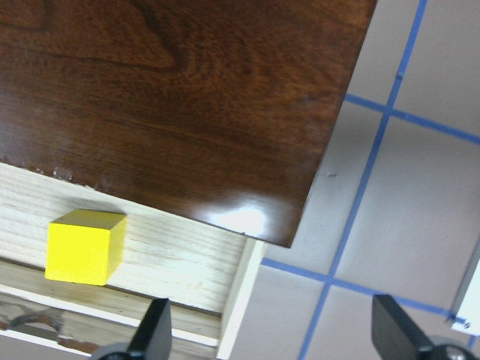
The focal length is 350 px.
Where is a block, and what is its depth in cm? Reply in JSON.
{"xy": [85, 238], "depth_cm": 28.6}
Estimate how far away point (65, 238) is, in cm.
28.5
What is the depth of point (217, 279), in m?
0.35
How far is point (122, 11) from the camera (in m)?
0.23
